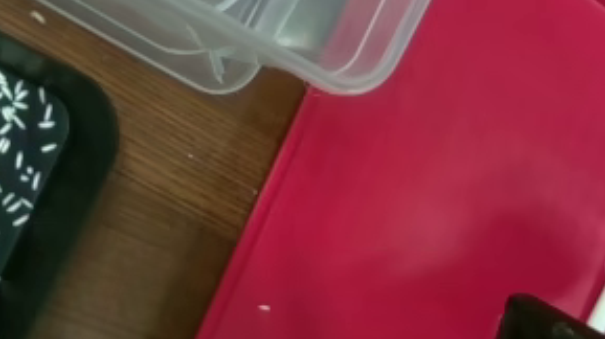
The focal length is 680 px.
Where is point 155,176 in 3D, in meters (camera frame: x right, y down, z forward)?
(-0.065, 0.004, 0.299)

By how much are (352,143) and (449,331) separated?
4.78 inches

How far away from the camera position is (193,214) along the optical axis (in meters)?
0.311

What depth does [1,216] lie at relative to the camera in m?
0.265

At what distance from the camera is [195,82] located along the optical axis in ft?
0.983

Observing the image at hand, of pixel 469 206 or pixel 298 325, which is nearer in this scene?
pixel 298 325

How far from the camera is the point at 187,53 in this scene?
294 mm

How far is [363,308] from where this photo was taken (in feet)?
1.196

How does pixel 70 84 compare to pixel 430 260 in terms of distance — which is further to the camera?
pixel 430 260

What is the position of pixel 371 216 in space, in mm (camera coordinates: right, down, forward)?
(33, 23, 359)

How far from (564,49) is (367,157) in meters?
0.141

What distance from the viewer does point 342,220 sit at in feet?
1.150

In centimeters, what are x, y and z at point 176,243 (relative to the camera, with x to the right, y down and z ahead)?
(-5.7, 3.4, 30.9)

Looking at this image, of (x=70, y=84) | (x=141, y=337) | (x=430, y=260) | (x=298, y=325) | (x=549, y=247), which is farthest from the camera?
(x=549, y=247)

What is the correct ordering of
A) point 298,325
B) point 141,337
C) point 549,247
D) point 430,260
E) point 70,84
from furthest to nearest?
point 549,247 > point 430,260 > point 298,325 > point 141,337 > point 70,84

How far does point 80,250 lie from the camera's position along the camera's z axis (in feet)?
0.939

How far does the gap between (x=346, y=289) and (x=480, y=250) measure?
8.6 centimetres

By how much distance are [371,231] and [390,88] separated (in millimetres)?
72

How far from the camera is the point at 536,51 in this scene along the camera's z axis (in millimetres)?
399

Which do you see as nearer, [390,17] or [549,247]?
[390,17]

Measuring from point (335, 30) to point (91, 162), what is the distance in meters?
0.116

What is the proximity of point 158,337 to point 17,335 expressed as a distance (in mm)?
65

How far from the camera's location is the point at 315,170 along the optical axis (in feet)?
1.111
